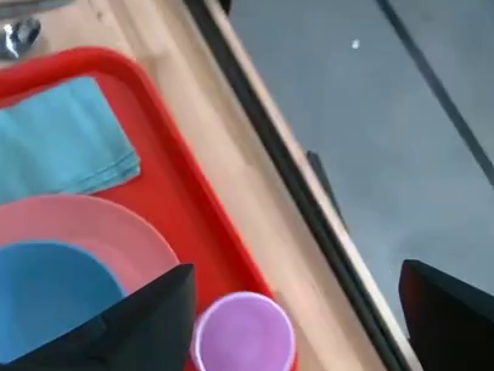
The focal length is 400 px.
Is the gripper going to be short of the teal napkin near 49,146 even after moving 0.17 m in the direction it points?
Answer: Yes.
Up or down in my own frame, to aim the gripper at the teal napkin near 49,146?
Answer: Down.
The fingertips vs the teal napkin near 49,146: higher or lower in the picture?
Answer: Lower.
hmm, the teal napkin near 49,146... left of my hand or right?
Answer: Left.
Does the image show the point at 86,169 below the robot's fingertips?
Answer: No.
